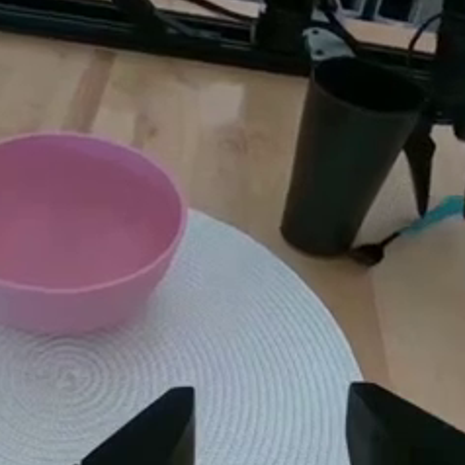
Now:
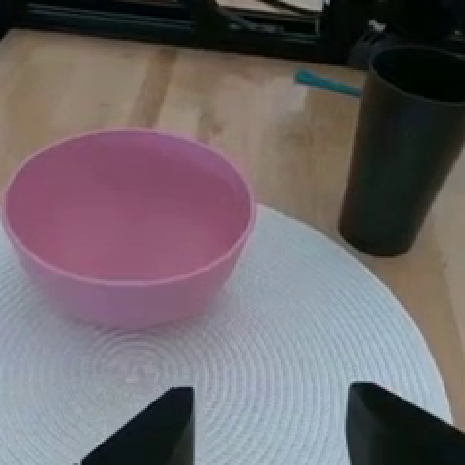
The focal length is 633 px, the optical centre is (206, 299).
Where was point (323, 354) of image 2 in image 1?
[251, 358]
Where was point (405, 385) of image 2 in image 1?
[331, 388]
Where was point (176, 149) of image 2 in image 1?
[109, 154]
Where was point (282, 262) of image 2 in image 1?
[214, 268]
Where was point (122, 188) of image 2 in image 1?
[54, 192]
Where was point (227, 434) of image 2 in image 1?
hidden
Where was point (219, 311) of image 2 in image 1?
[151, 316]
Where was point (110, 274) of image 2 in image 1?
[42, 278]
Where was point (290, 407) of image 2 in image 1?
[218, 410]
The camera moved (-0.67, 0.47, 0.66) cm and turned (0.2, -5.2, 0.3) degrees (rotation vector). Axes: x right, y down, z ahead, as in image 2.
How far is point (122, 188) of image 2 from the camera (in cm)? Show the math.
Same point in image 1: (54, 192)
Lens distortion: small
Without the rotation = (54, 192) rotated by (-0.2, 5.2, -0.3) degrees = (113, 197)
Parallax in x = 113 - 122 = -9 px, too small to triangulate
Depth by eye ≈ 43.2 cm
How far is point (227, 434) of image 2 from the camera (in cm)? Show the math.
Same point in image 1: hidden, so can't triangulate
Depth by eye ≈ 34.7 cm
